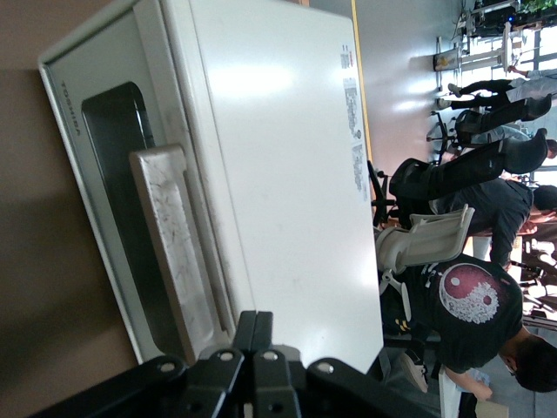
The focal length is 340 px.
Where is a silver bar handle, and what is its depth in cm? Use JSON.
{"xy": [178, 252], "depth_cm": 19.1}
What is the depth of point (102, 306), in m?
0.34
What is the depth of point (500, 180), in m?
1.95
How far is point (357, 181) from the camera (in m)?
0.32
